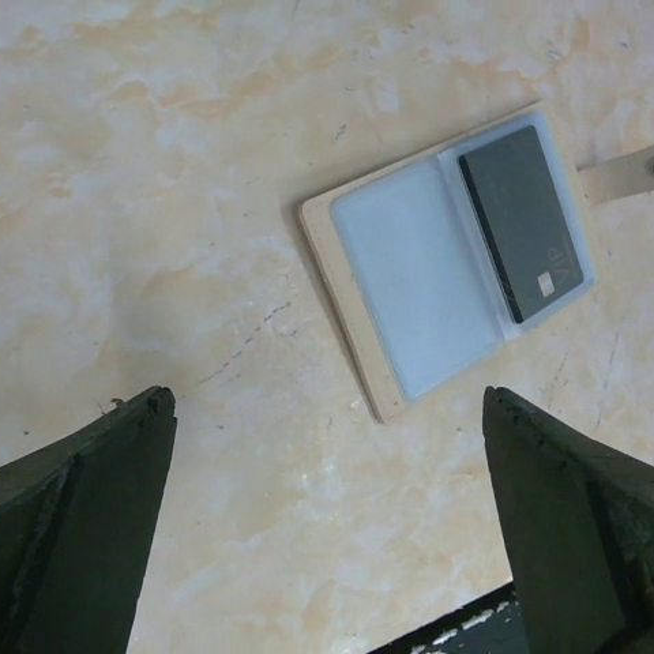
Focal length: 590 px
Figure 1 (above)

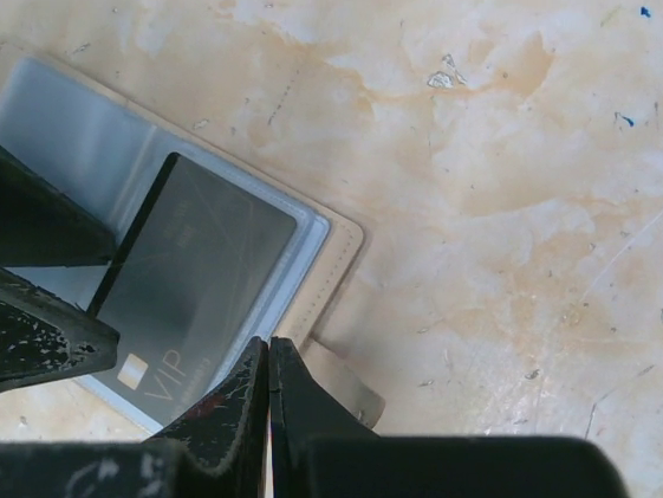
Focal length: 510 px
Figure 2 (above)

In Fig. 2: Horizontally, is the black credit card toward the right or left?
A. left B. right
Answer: A. left
